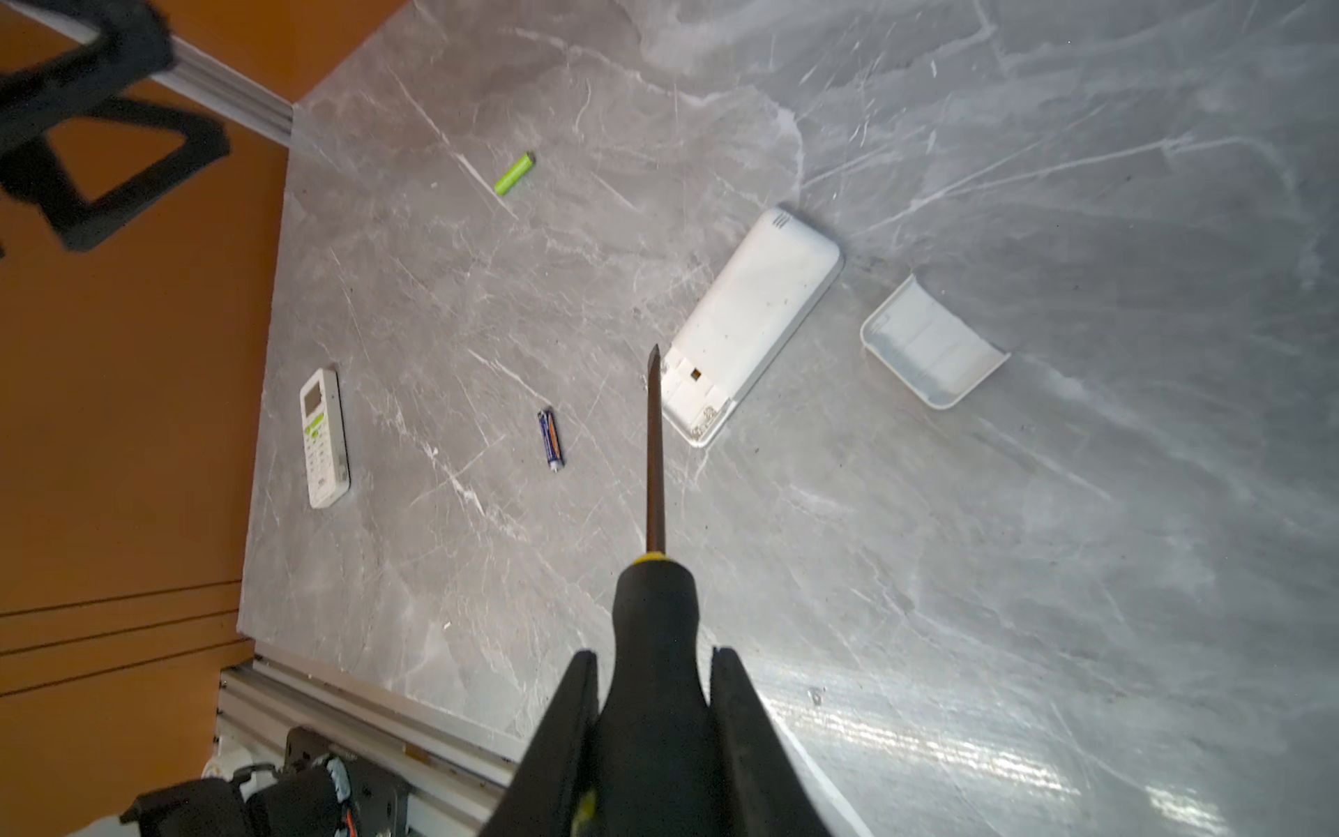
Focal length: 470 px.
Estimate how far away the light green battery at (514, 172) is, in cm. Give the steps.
Real size ≈ 4.6 cm
Edge pixels: (496, 192), (533, 154)
Apparent size = √((533 - 496)² + (192 - 154)²) = 53 px
Depth = focal length × real size / apparent size = 470 × 4.6 / 53 = 40.8 cm
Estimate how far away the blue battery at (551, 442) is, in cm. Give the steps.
Real size ≈ 4.4 cm
Edge pixels: (544, 409), (557, 470)
Apparent size = √((557 - 544)² + (470 - 409)²) = 62 px
Depth = focal length × real size / apparent size = 470 × 4.4 / 62 = 33.4 cm
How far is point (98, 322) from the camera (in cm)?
54.2
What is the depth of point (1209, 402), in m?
0.178
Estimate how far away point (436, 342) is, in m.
0.444
